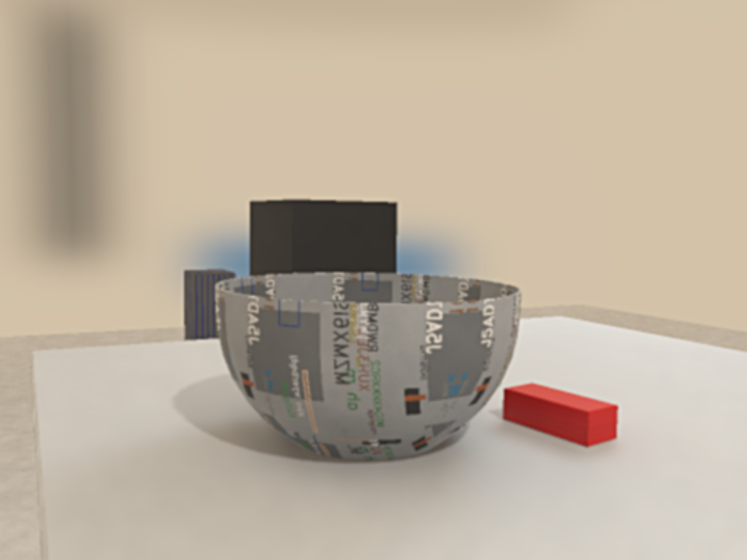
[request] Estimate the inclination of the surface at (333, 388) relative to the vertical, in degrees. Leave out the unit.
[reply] 20
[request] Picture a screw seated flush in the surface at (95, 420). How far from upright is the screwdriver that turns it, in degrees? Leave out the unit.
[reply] 0
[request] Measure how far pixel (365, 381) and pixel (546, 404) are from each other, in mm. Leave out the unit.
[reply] 149
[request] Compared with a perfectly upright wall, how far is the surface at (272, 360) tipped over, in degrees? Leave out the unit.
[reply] 12
